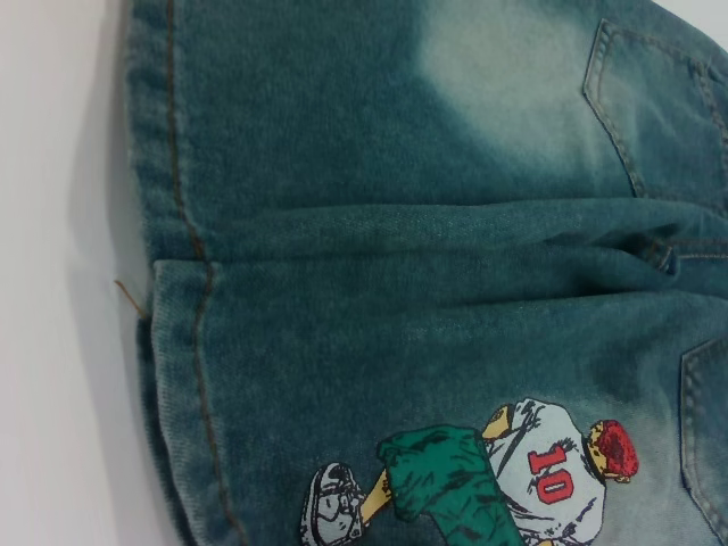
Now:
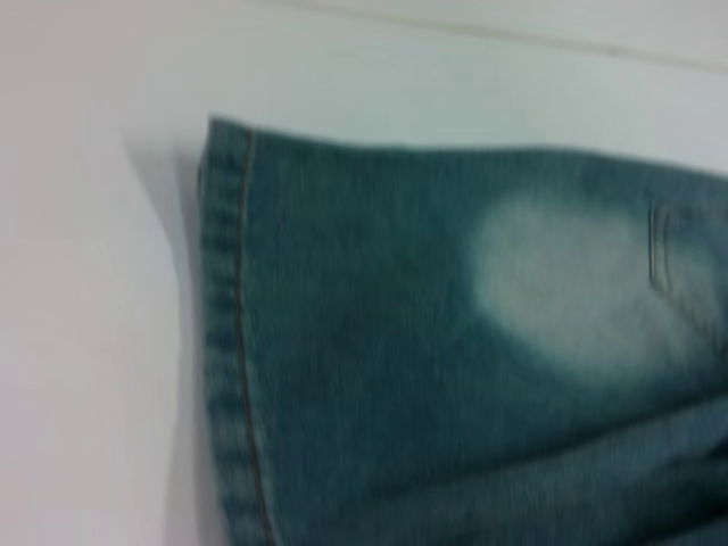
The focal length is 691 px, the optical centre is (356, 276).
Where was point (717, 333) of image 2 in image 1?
[628, 151]
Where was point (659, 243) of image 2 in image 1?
[598, 57]
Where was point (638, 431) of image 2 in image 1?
[542, 201]
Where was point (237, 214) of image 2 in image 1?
out of view
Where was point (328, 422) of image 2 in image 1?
[253, 128]
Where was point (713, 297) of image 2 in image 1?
[634, 118]
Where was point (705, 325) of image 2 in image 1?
[620, 141]
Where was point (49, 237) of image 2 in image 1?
out of view
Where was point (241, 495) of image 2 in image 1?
[156, 168]
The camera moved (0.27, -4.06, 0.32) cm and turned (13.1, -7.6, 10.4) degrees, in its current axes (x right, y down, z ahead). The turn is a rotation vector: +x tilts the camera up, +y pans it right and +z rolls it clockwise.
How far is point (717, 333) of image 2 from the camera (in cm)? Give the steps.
In image 1: (628, 151)
Lens distortion: small
Without the rotation = (628, 151) rotated by (-13.1, 7.6, -10.4) degrees = (718, 250)
Shift in y = 250 - 333 = -83 px
Pixels from centre = 250 - 276 = -26 px
Depth = (focal length · move down - pixels from centre · move ahead) / shift = (691 · (-4.06) - (-26) · 0.32) / (-83) = (-2805.46 - (-8.32)) / (-83) = -2797.14 / (-83) = 33.7 cm
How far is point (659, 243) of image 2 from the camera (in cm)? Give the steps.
In image 1: (598, 57)
Lens distortion: small
Without the rotation = (598, 57) rotated by (-13.1, 7.6, -10.4) degrees = (660, 167)
Shift in y = 167 - 243 = -76 px
Pixels from centre = 167 - 276 = -109 px
Depth = (focal length · move down - pixels from centre · move ahead) / shift = (691 · (-4.06) - (-109) · 0.32) / (-76) = (-2805.46 - (-34.88)) / (-76) = -2770.58 / (-76) = 36.5 cm
